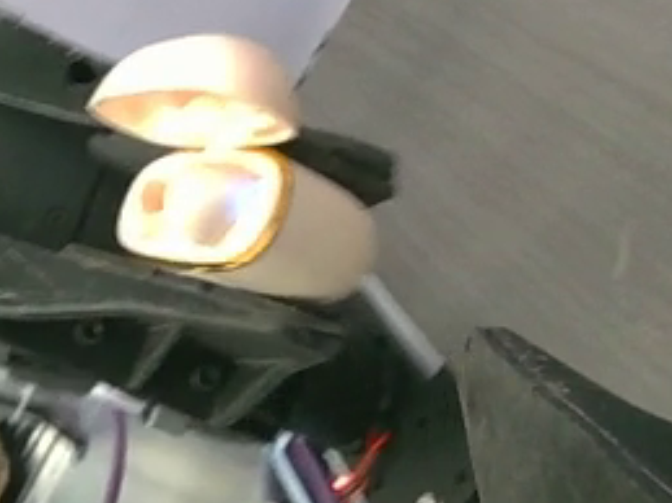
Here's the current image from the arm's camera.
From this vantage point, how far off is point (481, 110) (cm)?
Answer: 55.4 cm
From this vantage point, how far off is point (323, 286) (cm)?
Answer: 17.5 cm
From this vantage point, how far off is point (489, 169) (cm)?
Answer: 53.6 cm
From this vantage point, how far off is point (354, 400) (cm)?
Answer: 51.7 cm
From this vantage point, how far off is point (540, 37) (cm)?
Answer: 53.3 cm
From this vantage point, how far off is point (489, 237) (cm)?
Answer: 52.2 cm
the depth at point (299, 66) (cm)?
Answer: 77.9 cm
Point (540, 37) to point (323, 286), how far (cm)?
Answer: 39.2 cm
